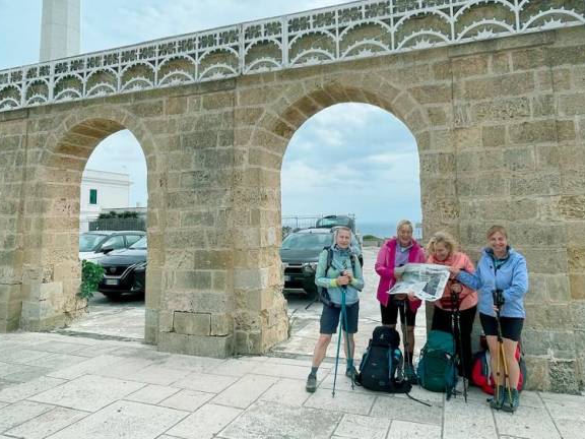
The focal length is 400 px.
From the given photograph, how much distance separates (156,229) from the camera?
5.36 m

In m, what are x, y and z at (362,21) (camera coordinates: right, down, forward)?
(0.80, -2.25, 4.51)

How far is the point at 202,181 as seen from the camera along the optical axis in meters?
5.06

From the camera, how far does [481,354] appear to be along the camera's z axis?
356cm

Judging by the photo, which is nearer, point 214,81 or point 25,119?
point 214,81

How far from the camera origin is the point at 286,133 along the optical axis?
5.25m

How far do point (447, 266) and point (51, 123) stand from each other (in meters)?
6.01

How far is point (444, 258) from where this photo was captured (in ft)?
11.7

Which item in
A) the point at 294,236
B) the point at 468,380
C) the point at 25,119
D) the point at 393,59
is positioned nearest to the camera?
the point at 468,380

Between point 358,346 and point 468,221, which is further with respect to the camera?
point 358,346

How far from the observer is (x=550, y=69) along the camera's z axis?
12.6 feet

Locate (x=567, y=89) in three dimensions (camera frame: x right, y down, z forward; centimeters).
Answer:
(273, -128, 380)

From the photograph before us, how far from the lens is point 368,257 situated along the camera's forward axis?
17584 mm

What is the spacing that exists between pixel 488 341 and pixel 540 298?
0.78m

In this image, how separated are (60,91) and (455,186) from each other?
5760mm

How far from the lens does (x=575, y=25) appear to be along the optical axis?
377 cm

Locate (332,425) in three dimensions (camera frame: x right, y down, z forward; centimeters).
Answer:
(31, 158, 304)

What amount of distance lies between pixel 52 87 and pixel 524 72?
6.35 metres

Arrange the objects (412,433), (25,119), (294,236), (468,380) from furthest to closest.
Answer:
(294,236), (25,119), (468,380), (412,433)

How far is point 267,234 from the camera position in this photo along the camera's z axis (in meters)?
5.11

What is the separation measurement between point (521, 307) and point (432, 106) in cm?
223

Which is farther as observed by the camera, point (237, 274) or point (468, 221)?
point (237, 274)

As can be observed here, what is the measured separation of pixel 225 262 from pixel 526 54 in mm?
3990
